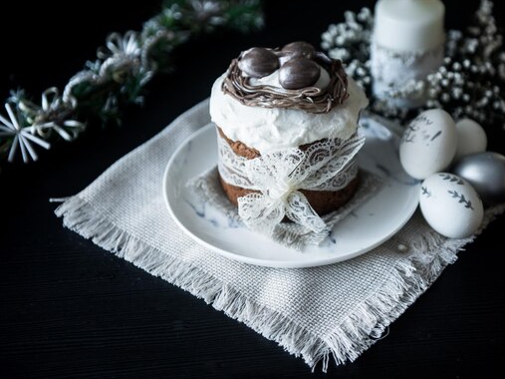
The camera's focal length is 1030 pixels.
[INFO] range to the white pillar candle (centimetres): 93
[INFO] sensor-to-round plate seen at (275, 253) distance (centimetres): 79
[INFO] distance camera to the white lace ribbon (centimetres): 79
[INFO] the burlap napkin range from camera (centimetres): 78
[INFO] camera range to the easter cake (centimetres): 77
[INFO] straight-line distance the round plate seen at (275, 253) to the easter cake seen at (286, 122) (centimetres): 10
